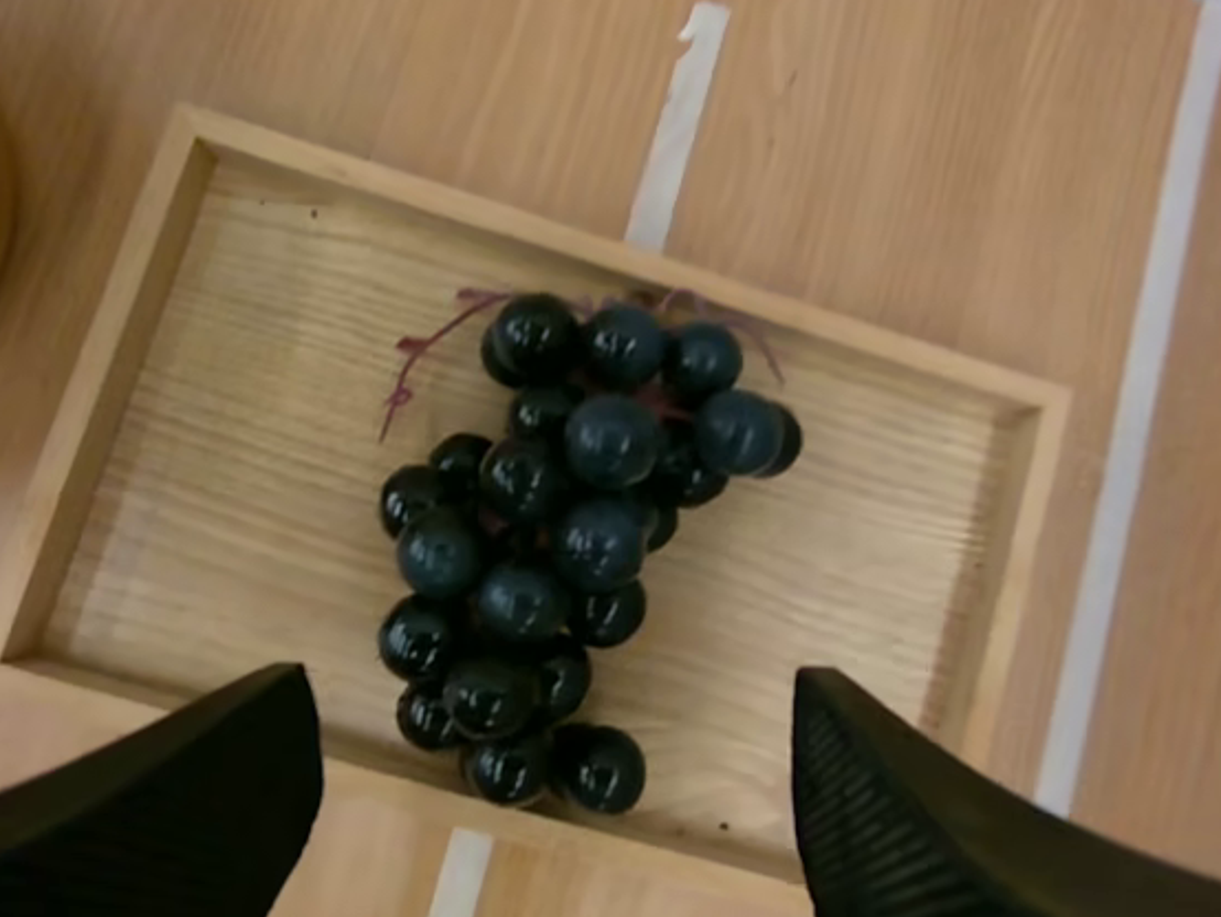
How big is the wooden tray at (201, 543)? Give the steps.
Physical span ≈ 26.0 cm
Edge pixels: (69, 388), (1004, 685)
Apparent span = √((1004 - 69)² + (685 - 388)²) = 981 px
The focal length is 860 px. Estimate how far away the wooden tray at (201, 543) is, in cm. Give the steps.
Distance from the camera = focal length · physical span / apparent span = 860 · 26.0 / 981 = 22.8 cm
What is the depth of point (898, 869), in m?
0.078
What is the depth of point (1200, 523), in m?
0.268
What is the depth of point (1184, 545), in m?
0.267
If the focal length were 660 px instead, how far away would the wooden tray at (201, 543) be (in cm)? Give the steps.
Distance from the camera = focal length · physical span / apparent span = 660 · 26.0 / 981 = 17.5 cm
